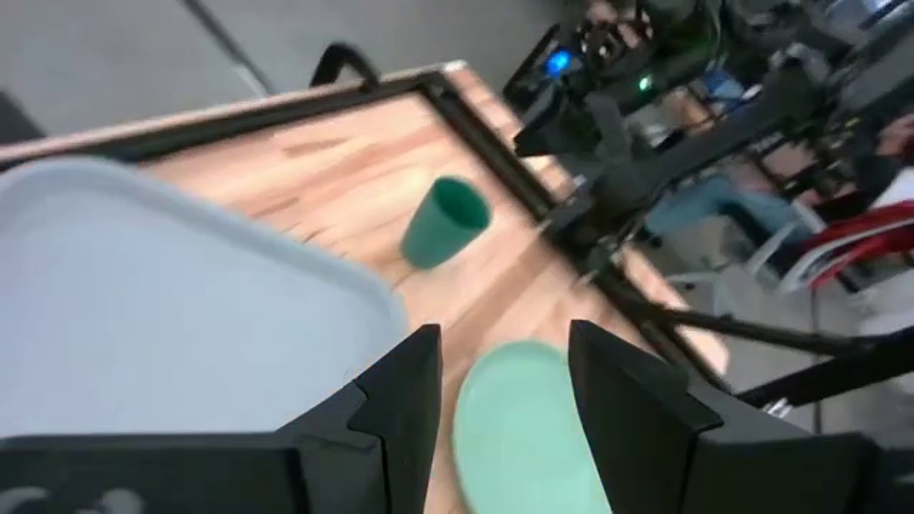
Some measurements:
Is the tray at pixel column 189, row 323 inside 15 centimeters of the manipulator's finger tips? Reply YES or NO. NO
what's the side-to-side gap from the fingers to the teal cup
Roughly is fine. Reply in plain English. The side offset from the fingertips to the teal cup works out to 2 centimeters left.
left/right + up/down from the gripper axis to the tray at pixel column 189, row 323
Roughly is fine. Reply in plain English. In the tool frame, pointing the fingers straight at the tray at pixel column 189, row 323 calls for a shift of 24 centimeters left and 13 centimeters down.
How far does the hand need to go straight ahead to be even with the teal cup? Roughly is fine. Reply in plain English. The approach-axis offset between the TCP and the teal cup is 38 centimeters.
